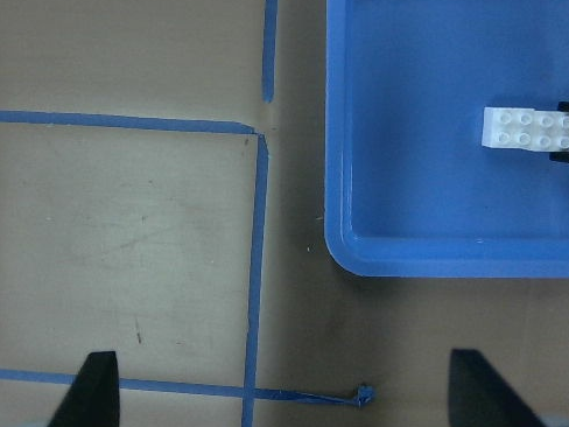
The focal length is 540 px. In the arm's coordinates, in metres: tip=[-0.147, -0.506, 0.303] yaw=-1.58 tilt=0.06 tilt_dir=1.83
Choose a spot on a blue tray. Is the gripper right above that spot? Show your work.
Blue tray: pixel (449, 26)
Going straight down, the gripper lands at: (278, 184)
Offset right in the picture: about 0.141 m
Offset up in the picture: about 0.131 m
Picture right, in the arm's axes = (cos(yaw), sin(yaw)) = (cos(-1.58), sin(-1.58)) = (-0.009, -1.000)
Picture up, in the arm's axes = (-sin(yaw), cos(yaw)) = (1.000, -0.009)
Move = offset right * picture right + offset up * picture up = 0.141 * (-0.009, -1.000) + 0.131 * (1.000, -0.009) = (0.130, -0.142) m
New position = tip + move = (-0.147, -0.506) + (0.130, -0.142) = (-0.017, -0.648) m
Distance to move = sqrt(0.130^2 + (-0.142)^2) = 0.193 m
Lined up (within 0.02 m)? 0.193 >= 0.02, so no
